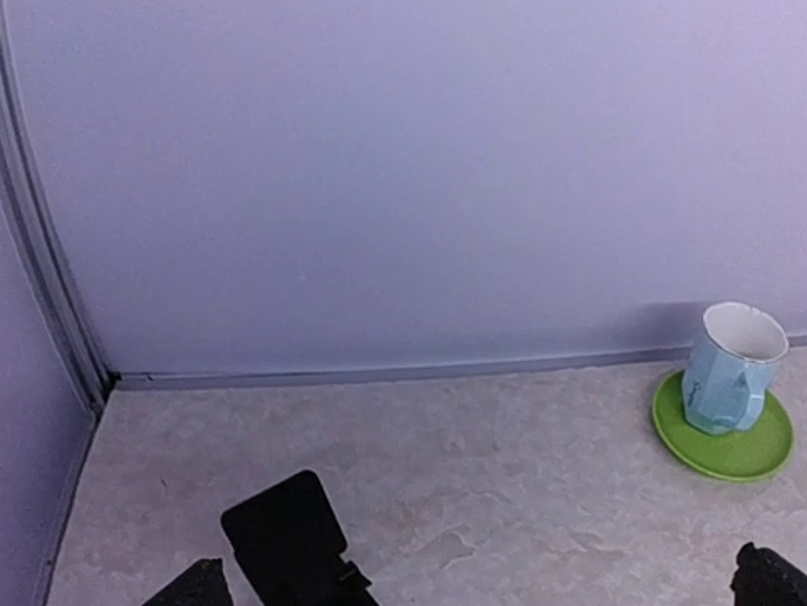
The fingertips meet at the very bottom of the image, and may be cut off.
gripper to the black stand at (286, 536): go left or go right?
left

From the tips of the fingers, how far forward along the approach axis is the black stand at (286, 536) (centimetres)? Just the number.
17.4

